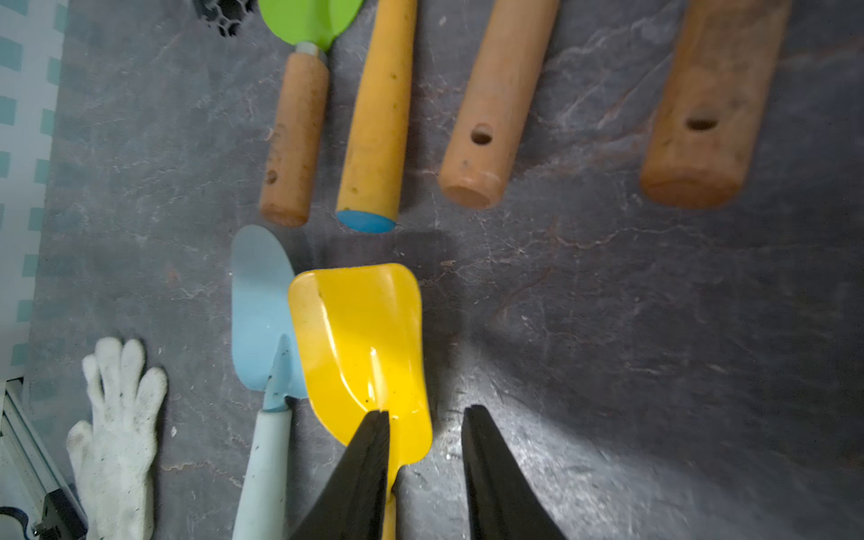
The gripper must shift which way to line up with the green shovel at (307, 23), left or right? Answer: left
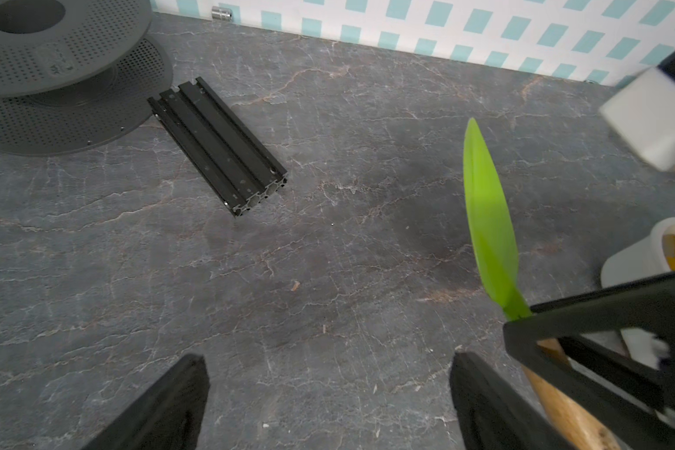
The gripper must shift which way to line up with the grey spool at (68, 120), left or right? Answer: left
